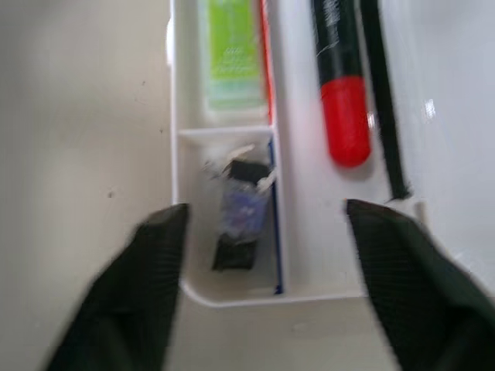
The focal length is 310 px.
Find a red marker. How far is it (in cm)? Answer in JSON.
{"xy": [334, 15], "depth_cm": 12.6}
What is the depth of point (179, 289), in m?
0.088
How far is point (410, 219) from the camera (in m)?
0.078
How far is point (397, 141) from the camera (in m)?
0.123
